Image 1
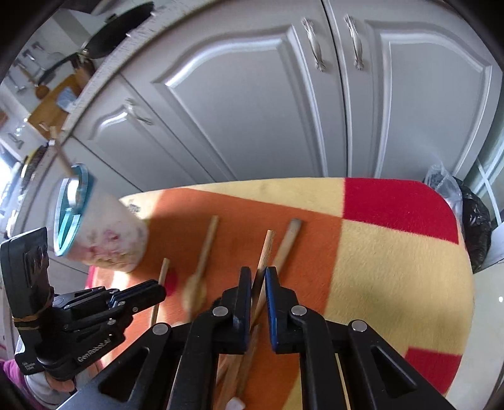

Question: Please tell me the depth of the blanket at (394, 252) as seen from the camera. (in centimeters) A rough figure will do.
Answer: about 13 cm

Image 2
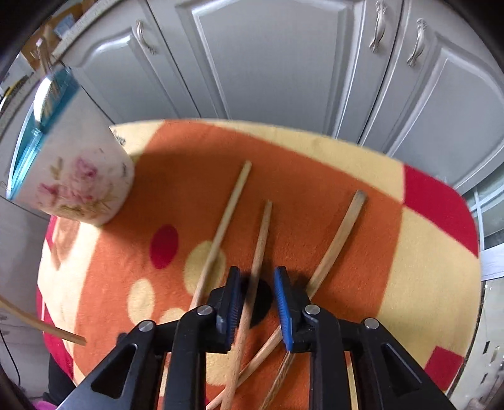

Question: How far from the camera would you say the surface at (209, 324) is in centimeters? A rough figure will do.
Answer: about 7 cm

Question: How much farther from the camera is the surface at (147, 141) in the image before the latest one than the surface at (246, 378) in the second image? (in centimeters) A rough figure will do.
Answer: 40 cm

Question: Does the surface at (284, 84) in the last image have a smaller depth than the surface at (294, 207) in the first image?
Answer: no

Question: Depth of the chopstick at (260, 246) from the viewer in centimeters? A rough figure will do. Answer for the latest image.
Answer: about 13 cm

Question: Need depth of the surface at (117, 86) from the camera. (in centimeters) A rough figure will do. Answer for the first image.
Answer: about 30 cm

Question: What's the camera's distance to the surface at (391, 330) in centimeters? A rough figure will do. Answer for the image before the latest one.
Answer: about 11 cm

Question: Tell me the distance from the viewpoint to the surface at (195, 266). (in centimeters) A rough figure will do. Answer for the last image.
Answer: about 14 cm

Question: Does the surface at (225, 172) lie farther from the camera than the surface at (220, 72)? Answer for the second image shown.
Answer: no

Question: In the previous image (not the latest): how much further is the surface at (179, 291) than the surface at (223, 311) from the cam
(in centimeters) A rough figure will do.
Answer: about 12 cm

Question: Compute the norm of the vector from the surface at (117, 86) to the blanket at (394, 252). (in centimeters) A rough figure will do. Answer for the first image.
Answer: about 61 cm

